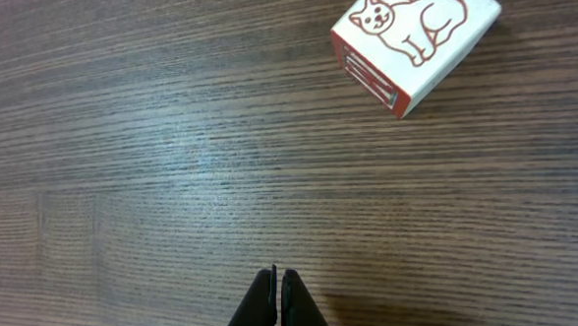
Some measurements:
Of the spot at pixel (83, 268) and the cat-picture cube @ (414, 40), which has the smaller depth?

cat-picture cube @ (414, 40)

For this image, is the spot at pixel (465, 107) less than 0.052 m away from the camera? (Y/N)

N

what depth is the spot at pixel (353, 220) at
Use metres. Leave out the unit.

0.117

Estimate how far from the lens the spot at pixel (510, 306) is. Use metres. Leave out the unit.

0.103

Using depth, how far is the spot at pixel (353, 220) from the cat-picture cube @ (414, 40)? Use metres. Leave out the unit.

0.062

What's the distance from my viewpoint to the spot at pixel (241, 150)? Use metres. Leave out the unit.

0.129

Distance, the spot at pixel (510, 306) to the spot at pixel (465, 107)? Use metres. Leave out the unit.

0.066

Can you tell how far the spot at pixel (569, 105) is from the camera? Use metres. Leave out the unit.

0.102

